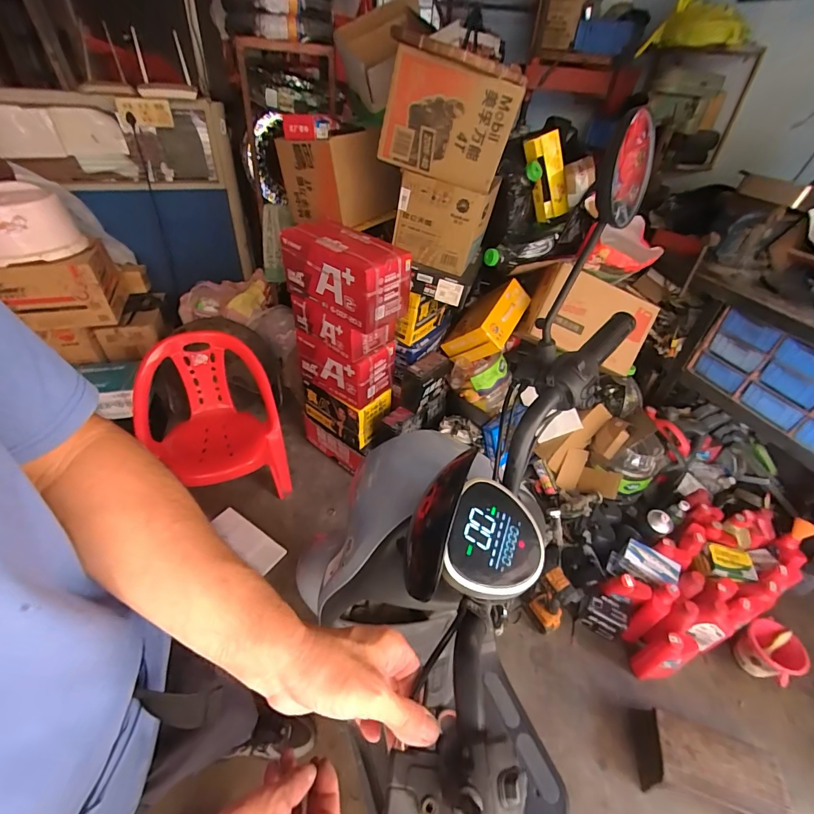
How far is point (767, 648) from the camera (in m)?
1.213
